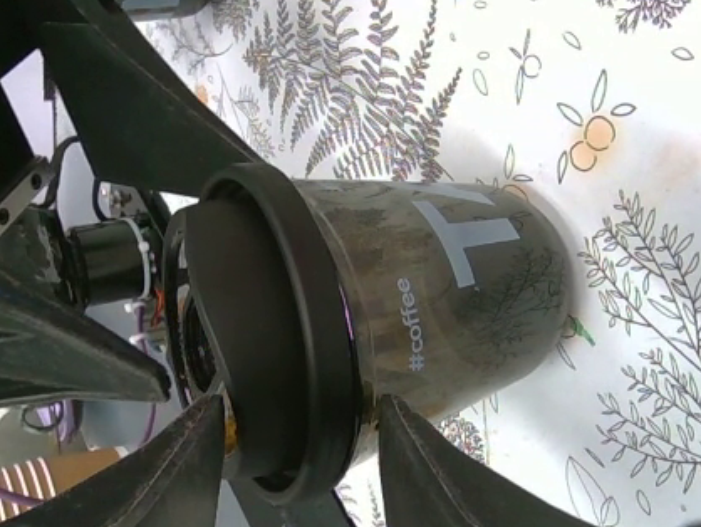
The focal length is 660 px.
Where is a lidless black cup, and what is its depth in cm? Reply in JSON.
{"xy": [344, 292], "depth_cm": 14.1}
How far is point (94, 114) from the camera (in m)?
0.220
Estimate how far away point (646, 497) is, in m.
0.195
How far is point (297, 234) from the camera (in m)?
0.141
